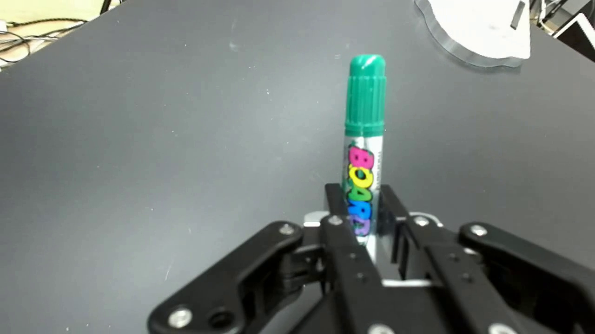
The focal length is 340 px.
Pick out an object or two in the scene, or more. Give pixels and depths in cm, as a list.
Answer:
- marker (365, 105): 14.8 cm

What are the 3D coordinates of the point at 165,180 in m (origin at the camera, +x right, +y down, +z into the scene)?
(-0.115, 0.010, 0.294)

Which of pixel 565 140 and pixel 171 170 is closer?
pixel 171 170

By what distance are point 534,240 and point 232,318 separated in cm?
40.3

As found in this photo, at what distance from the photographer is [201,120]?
0.331 meters

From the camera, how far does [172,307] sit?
8.5 centimetres

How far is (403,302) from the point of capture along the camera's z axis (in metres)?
0.089

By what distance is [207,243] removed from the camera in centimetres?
27.9

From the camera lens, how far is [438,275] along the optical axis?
93mm

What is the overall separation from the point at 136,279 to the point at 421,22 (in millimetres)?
498

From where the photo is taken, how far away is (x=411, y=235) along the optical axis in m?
0.121

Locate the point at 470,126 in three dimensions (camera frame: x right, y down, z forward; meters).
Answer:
(0.217, -0.054, 0.433)

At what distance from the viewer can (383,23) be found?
0.481 meters

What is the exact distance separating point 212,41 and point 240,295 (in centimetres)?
34.8

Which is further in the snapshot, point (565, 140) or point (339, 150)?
point (565, 140)

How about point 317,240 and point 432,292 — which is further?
point 317,240

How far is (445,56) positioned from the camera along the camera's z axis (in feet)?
1.594

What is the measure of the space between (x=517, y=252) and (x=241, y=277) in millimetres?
86
